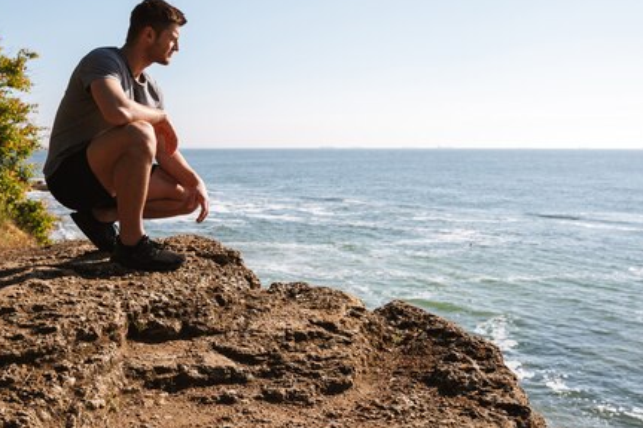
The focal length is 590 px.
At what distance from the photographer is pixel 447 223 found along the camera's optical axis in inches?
1488

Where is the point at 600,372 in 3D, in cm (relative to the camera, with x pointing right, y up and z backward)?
(609, -346, -1318)

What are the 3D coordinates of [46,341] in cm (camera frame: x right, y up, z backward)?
(-148, -68, -317)

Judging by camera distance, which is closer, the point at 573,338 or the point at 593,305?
the point at 573,338

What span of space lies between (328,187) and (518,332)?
53.1m

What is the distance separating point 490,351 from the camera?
382 cm

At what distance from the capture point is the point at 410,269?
22412mm

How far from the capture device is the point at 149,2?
4.01 meters

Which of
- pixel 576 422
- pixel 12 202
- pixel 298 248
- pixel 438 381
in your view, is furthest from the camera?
pixel 298 248

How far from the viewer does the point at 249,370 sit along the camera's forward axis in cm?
333

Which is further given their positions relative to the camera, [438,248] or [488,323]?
[438,248]

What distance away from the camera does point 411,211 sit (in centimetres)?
4433

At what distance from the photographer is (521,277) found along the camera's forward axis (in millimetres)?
22200

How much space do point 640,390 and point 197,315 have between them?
11.7 m

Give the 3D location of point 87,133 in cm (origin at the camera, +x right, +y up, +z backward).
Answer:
(-167, 58, -416)

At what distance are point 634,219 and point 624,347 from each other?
106 ft

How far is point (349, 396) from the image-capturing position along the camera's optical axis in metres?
3.28

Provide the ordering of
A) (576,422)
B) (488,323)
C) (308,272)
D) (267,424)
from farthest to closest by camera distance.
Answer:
(308,272) → (488,323) → (576,422) → (267,424)

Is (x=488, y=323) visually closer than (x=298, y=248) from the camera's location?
Yes

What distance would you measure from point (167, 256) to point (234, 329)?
2.99 feet

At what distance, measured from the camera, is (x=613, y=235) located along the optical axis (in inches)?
1352

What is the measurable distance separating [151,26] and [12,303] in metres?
2.03

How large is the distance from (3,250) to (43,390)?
179 inches
